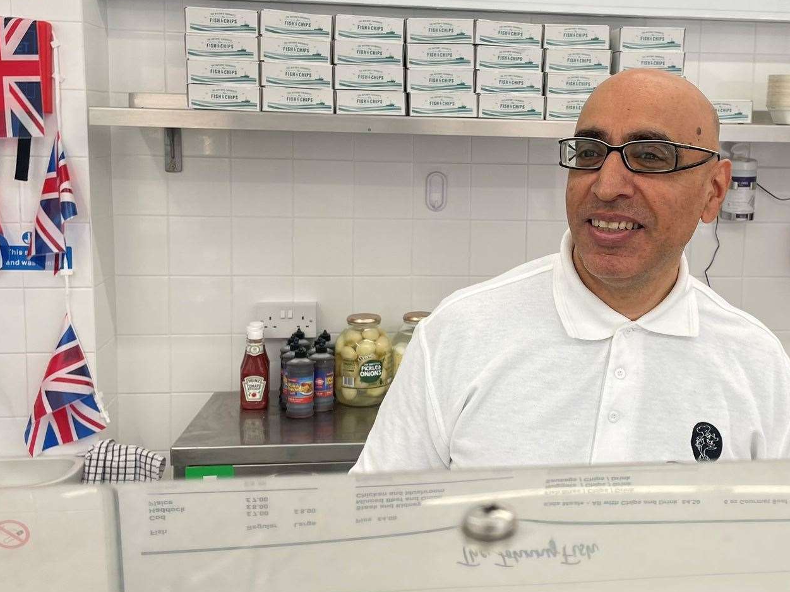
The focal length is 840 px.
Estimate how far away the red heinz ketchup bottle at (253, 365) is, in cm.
235.4
